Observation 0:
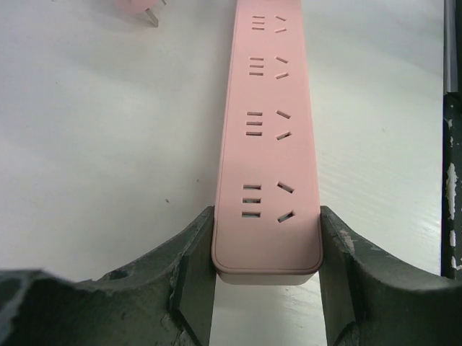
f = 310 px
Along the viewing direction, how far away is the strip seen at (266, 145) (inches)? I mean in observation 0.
The camera is 5.7 inches from the strip seen at (266, 145).
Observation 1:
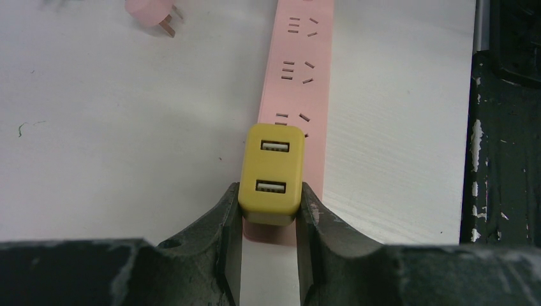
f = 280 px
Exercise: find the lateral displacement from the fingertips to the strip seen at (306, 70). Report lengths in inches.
For the strip seen at (306, 70): 0.9 inches to the right.
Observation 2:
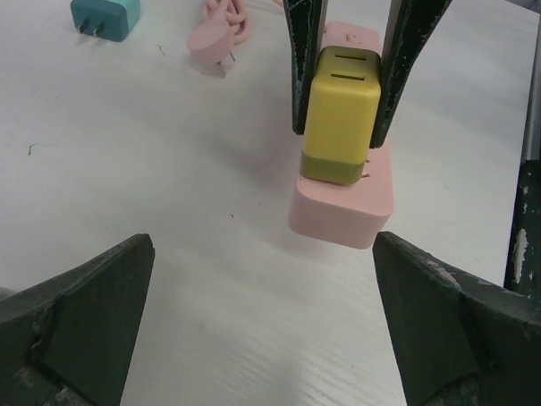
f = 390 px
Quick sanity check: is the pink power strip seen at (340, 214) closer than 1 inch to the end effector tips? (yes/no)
no
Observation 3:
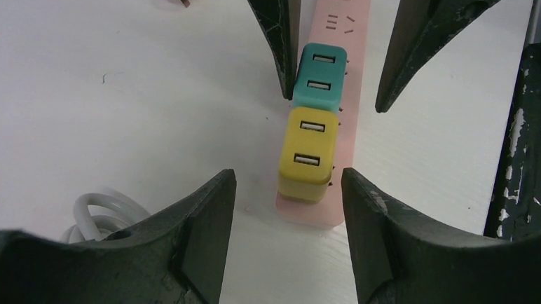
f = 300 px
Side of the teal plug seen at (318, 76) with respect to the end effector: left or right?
That's right.
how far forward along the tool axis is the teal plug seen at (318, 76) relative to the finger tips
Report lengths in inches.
Still 1.9 inches.
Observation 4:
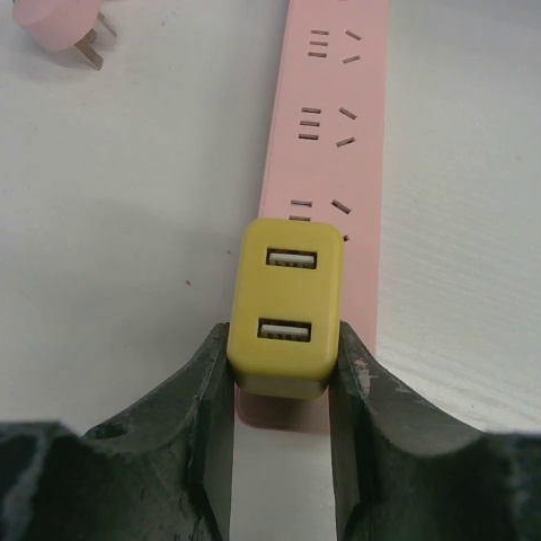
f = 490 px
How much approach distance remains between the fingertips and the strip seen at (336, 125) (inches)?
Approximately 3.2 inches.
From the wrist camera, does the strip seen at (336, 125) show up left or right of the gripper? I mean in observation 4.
Right, that's it.
